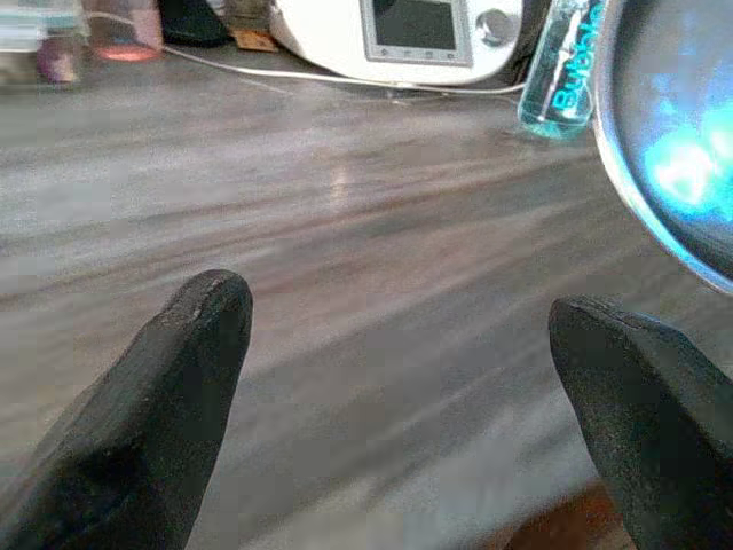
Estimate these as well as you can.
Camera-to-spot at [679, 336] range? Give it in m. Format: JSON

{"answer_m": 0.077}

Camera-to-spot at [152, 83] range? Give it in m. Format: JSON

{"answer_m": 0.383}

Camera-to-spot at [456, 501] range? Give it in m. Format: JSON

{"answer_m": 0.143}

Camera-to-spot at [456, 41] range? Give it in m. Format: JSON

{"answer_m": 0.476}

Camera-to-spot at [146, 23] range? Give it in m. Format: JSON

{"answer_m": 0.461}

